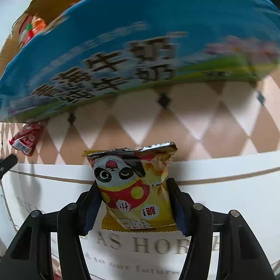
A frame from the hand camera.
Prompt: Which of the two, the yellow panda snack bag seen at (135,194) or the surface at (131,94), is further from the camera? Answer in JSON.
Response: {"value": "surface at (131,94)"}

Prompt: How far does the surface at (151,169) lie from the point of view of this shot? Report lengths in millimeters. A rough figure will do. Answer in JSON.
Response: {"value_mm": 82}

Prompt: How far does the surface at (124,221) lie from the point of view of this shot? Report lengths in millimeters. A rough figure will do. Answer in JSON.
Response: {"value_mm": 89}

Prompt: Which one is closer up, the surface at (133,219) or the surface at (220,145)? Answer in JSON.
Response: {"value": "surface at (133,219)"}

